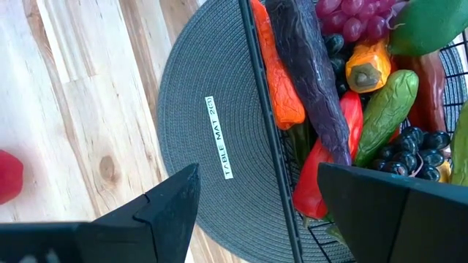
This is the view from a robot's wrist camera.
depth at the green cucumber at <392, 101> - 8.3 inches.
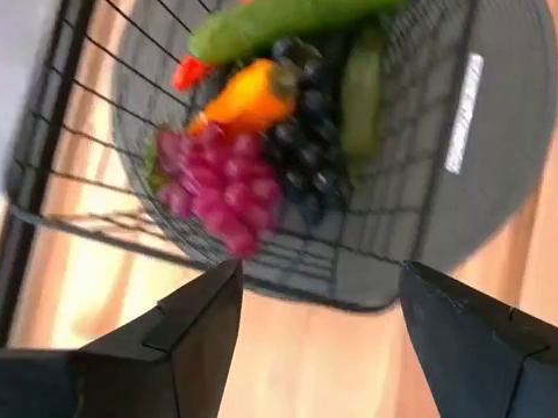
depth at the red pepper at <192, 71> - 11.8 inches.
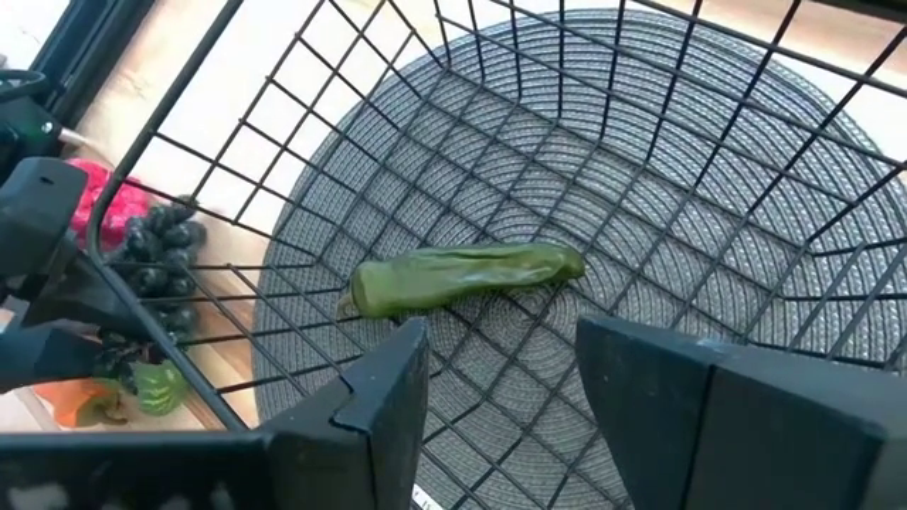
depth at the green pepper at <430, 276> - 9.8 inches.
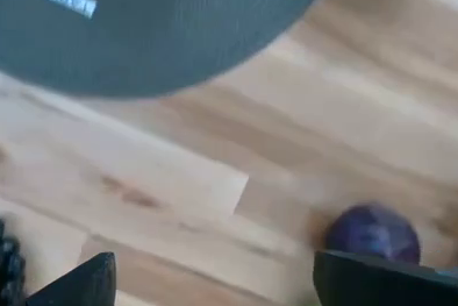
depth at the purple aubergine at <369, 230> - 9.9 inches.
